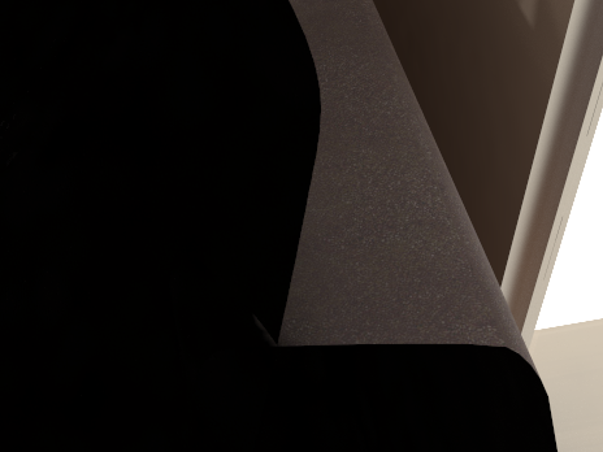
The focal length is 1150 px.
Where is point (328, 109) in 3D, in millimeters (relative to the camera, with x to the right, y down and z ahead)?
(24, -105, 1039)

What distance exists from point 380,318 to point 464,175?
0.77 meters

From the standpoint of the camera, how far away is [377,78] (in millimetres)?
1071

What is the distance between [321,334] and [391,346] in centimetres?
49

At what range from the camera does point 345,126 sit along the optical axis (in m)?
1.03

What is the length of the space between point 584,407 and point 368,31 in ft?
1.96

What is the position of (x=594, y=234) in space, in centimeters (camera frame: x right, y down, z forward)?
(33, 1, 133)

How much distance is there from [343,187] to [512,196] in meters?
0.53

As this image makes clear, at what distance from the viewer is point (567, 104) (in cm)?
131

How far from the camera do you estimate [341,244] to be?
0.94 meters

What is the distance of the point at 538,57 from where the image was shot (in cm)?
130

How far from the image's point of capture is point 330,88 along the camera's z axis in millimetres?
1057

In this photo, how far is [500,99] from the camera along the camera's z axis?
4.72 ft

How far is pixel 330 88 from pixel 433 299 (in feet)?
0.82

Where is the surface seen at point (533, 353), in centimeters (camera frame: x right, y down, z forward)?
(31, 17, 159)

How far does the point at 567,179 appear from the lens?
136 cm

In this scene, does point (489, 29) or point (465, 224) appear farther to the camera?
point (489, 29)

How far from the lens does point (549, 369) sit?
1.54m

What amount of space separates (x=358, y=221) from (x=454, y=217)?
0.27ft
